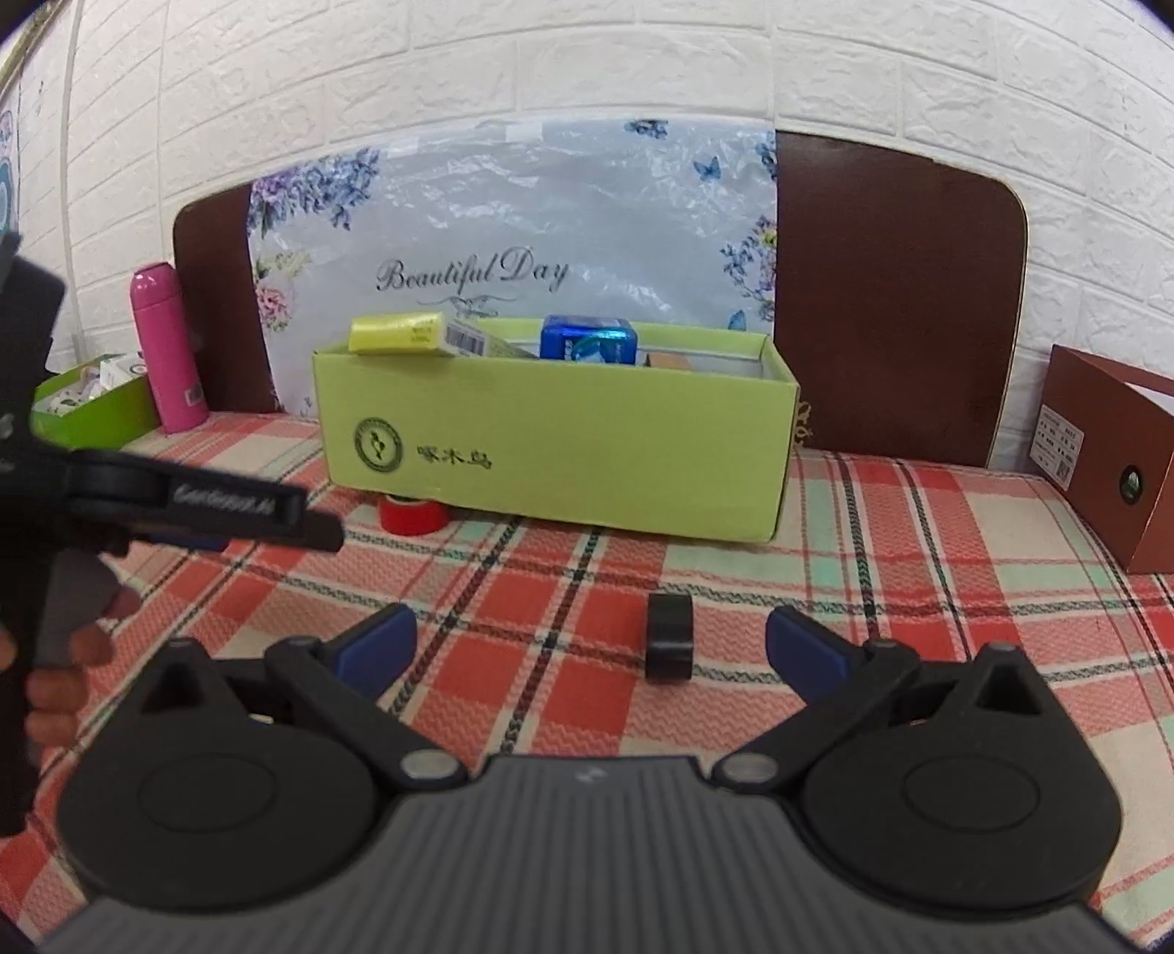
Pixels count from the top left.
Operator: If I'm looking through this camera, how far away is the black tape roll? (Unit: mm)
Robot: 217 mm
Operator: Looking at the picture, what's the actual width of the black tape roll? (Unit: mm)
Robot: 19 mm
Operator: Which of the pink bottle or the green box seen at (601,445) is the shorter distance from the camera?
Robot: the green box
